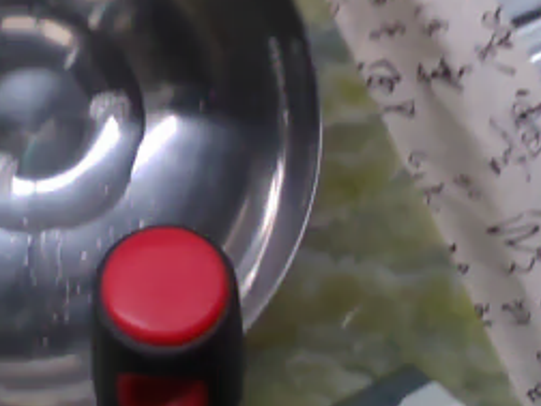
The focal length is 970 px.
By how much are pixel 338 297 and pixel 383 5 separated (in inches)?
6.89

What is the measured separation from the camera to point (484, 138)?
1.872 feet

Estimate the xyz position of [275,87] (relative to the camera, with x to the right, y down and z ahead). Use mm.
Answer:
(3, -56, 468)

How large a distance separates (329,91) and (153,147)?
0.112 meters

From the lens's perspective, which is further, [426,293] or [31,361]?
[426,293]

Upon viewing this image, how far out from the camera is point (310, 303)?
59.0 centimetres

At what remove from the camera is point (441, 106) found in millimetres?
575

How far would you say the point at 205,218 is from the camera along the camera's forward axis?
1.668ft

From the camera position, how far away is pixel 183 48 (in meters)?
0.500

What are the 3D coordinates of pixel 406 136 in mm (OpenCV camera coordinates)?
(81, -40, 588)

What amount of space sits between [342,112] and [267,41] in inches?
5.04

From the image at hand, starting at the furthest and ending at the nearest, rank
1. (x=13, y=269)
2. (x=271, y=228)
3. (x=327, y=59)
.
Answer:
1. (x=327, y=59)
2. (x=13, y=269)
3. (x=271, y=228)

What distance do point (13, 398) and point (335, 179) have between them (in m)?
0.234

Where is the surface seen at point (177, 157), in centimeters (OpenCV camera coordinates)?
(-5.2, -2.5, 53.3)

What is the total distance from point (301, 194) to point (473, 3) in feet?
0.654

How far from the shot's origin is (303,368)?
1.950ft

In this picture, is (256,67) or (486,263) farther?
(486,263)

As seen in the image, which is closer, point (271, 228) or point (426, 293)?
point (271, 228)

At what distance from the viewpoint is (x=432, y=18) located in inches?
21.69

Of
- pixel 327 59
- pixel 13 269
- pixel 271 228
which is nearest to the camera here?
pixel 271 228

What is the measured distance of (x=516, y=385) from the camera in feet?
2.040

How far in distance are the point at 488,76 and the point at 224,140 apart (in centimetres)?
17.4

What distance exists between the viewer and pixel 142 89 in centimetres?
54.0
